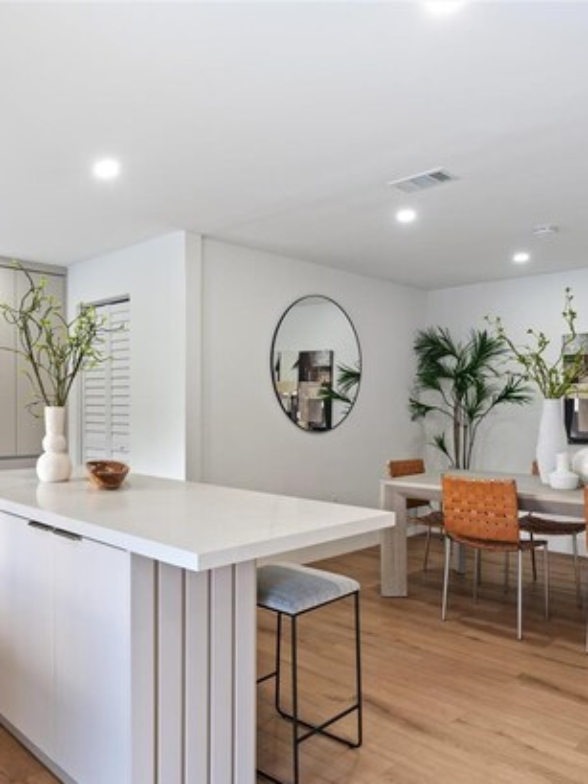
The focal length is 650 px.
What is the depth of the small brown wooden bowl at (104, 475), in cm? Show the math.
Opposite edges: (86, 470), (129, 470)
Physical size ≈ 18.0 cm
Apparent size = 129 − 86 = 43 px
Depth = focal length × physical size ÷ apparent size = 650 × 18.0 ÷ 43 = 272.1 cm
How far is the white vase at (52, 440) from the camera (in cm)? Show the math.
Opposite edges: (53, 406), (53, 483)
Physical size ≈ 35.2 cm
Apparent size = 483 − 406 = 77 px
Depth = focal length × physical size ÷ apparent size = 650 × 35.2 ÷ 77 = 297.1 cm
